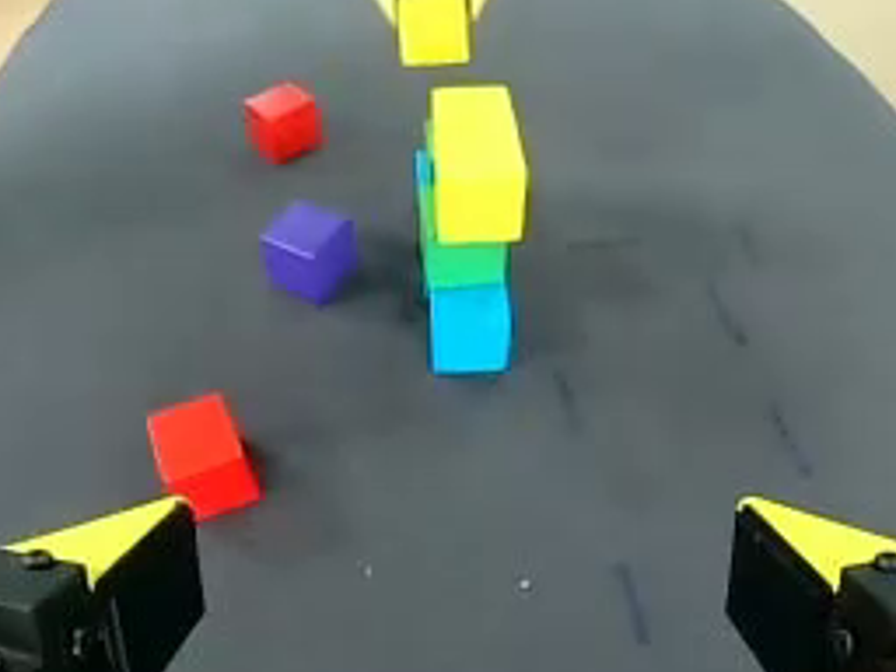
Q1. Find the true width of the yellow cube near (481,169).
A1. About 0.031 m across.

